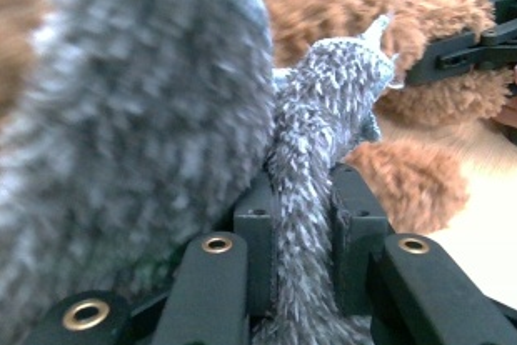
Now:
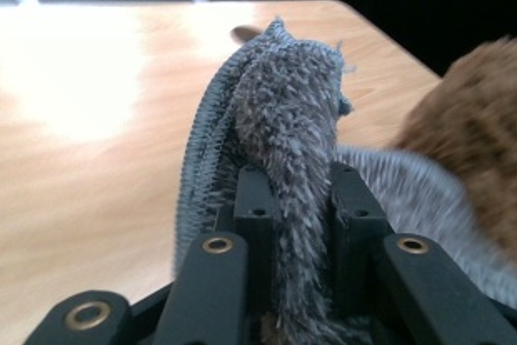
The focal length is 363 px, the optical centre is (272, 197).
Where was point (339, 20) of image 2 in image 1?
out of view
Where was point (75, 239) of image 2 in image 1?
out of view
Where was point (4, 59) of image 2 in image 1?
out of view
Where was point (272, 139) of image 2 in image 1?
moved
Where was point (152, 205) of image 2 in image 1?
out of view
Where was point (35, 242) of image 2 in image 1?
out of view
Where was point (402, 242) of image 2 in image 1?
on the gripper
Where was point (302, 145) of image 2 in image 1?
moved
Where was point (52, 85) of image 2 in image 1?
out of view
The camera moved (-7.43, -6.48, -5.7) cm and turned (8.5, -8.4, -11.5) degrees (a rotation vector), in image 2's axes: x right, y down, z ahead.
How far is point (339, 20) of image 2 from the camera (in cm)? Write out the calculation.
Same point in image 1: out of view, so can't triangulate
Depth ≈ 56.7 cm
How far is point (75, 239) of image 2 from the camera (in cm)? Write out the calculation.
Same point in image 1: out of view, so can't triangulate
Depth ≈ 22.1 cm
